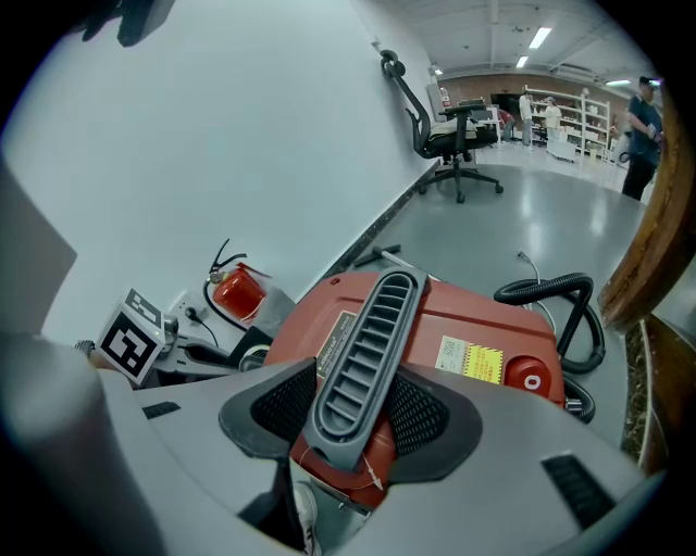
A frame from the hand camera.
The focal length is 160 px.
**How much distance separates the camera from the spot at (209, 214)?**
38.7 centimeters

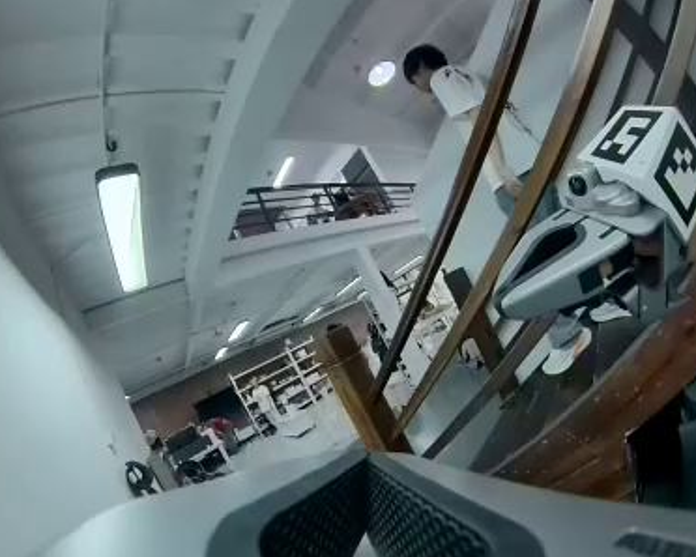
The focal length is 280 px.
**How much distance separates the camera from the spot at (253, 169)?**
175.1 centimeters

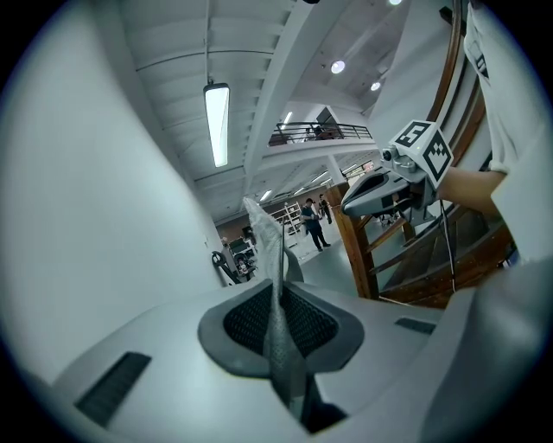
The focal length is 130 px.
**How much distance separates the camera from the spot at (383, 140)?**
149.1 centimeters

